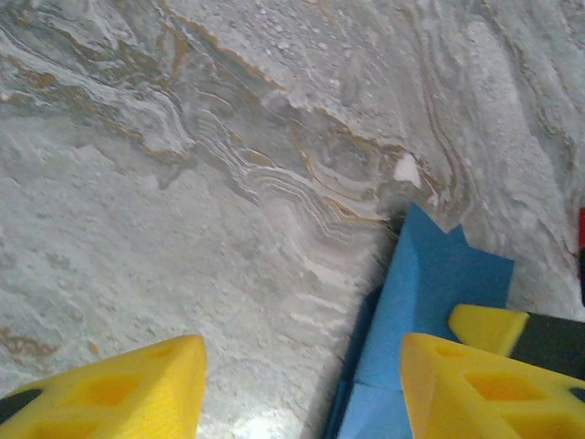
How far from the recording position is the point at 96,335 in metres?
0.127

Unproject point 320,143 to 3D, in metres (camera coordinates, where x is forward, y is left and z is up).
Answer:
(0.176, -0.011, 0.038)

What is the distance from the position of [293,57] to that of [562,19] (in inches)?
10.95

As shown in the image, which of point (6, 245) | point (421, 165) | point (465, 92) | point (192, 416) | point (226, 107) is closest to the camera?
point (192, 416)

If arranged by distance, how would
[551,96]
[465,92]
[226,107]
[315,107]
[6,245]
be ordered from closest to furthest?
[6,245] → [226,107] → [315,107] → [465,92] → [551,96]

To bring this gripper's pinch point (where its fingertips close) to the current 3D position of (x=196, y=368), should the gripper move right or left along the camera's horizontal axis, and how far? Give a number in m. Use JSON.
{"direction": "left", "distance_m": 0.026}

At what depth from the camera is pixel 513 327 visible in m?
0.187

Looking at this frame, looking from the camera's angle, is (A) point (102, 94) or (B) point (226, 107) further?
(B) point (226, 107)

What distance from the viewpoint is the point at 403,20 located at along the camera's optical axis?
206 millimetres

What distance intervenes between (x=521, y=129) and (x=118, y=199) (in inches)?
10.95

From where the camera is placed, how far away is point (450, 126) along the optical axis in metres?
0.225

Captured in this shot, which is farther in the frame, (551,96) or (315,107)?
(551,96)

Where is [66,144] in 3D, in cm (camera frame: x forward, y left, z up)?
(12.3, 8.0, 2.6)

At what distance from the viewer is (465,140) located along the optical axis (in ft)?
0.766

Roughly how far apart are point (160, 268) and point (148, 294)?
1.1cm

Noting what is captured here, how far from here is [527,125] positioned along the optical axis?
0.272 metres

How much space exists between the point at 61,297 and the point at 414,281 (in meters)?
0.166

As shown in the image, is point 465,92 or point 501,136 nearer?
point 465,92

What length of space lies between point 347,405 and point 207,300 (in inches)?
3.67

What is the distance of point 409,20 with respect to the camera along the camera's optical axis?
208mm

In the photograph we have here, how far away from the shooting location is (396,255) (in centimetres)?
18.9

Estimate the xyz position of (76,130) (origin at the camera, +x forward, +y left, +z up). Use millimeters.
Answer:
(124, 77, 31)

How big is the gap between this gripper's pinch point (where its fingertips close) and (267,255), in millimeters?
72

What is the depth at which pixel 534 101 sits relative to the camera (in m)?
0.277

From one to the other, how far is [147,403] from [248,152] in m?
0.113

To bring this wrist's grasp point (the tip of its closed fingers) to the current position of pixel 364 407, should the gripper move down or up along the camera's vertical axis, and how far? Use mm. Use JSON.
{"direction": "down", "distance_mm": 64}

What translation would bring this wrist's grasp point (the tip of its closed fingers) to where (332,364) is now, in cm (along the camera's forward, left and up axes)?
(8.6, -1.6, -3.7)
